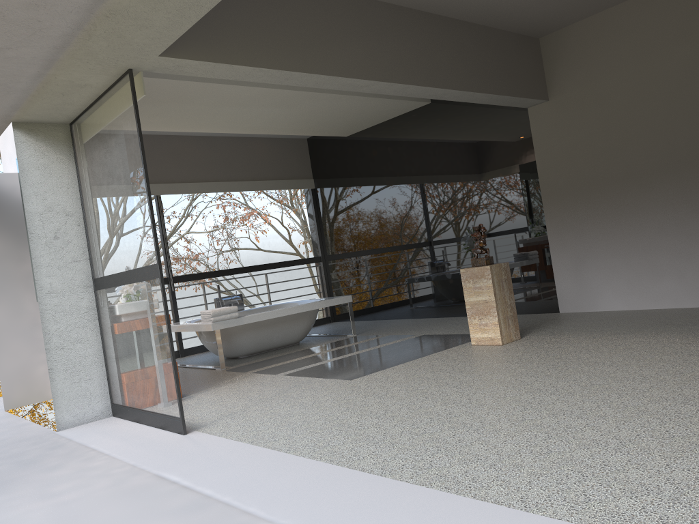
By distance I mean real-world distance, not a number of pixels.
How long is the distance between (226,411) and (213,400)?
494 millimetres

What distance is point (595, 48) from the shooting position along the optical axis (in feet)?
20.1

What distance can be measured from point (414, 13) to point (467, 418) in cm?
361

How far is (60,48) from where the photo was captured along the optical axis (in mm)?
3331

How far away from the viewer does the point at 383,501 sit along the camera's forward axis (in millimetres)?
2267

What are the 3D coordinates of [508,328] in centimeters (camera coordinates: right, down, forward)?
(139, 63, 529)

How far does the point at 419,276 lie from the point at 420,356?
3037 millimetres

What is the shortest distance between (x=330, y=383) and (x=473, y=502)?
265cm

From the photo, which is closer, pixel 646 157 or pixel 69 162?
pixel 69 162

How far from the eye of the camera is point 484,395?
142 inches

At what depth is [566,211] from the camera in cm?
654

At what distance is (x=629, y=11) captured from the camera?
19.1 feet

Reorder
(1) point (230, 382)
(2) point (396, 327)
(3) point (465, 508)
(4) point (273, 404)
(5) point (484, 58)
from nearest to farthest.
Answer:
(3) point (465, 508)
(4) point (273, 404)
(1) point (230, 382)
(5) point (484, 58)
(2) point (396, 327)

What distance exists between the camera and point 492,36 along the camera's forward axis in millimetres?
5990

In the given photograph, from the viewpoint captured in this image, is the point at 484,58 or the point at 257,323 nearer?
the point at 484,58

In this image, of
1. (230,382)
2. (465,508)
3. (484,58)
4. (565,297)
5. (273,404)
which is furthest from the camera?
(565,297)

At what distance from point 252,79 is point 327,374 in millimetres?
2454

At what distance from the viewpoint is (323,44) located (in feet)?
14.9

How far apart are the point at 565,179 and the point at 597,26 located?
155cm

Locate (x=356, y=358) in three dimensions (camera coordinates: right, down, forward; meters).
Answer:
(0.07, 0.97, 5.72)

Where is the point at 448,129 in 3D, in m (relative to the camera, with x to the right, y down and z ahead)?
(1.24, -1.60, 7.62)

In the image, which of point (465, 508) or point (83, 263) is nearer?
point (465, 508)

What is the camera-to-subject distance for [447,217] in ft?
25.5
